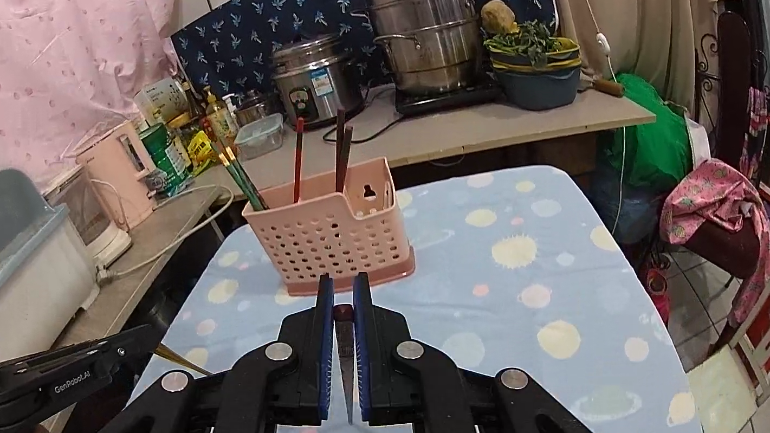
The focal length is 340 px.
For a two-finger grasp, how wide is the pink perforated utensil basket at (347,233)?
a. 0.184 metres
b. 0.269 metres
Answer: a.
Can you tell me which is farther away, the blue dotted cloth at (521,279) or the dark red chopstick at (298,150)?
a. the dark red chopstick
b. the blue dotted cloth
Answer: a.
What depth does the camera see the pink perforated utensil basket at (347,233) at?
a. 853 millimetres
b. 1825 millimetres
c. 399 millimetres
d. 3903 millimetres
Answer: c.
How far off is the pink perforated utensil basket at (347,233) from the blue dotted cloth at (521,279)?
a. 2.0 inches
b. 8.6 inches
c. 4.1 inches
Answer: b.
